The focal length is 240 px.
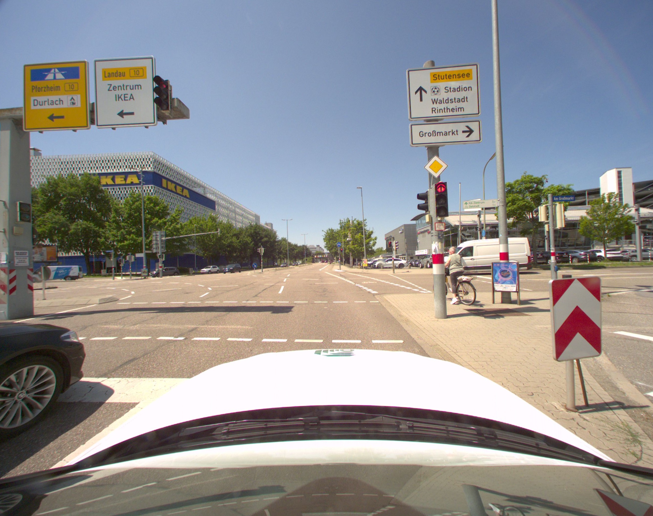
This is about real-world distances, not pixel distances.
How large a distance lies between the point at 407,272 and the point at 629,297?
15.5m

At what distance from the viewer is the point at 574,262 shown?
936 inches

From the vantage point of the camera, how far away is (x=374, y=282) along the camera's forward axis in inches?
572

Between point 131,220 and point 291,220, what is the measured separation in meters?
28.3

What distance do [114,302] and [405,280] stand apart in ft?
46.9

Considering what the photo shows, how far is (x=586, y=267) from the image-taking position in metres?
19.1

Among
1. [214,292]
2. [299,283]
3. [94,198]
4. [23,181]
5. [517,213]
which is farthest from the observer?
[94,198]

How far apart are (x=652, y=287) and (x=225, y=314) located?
15792 mm

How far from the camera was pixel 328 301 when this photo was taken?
334 inches

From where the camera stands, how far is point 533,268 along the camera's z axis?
1651 cm

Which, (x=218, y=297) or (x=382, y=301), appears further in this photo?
(x=218, y=297)

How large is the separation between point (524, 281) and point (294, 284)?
1235cm

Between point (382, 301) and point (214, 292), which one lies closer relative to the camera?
point (382, 301)

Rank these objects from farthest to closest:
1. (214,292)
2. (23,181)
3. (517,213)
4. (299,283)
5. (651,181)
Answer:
(651,181) → (517,213) → (299,283) → (214,292) → (23,181)

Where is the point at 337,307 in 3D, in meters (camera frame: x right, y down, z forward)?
(0.20, 1.55, 7.62)

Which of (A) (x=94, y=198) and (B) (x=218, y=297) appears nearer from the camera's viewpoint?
(B) (x=218, y=297)

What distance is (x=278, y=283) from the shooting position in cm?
1539

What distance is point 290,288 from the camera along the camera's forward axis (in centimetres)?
1239

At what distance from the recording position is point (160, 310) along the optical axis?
767 centimetres

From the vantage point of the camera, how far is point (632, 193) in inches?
2912

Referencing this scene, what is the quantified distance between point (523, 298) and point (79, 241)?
59391 mm

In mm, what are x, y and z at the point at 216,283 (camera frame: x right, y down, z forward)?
(-7941, 1840, 16957)

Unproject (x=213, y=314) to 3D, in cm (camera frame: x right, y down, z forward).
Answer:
(-323, 157, 670)
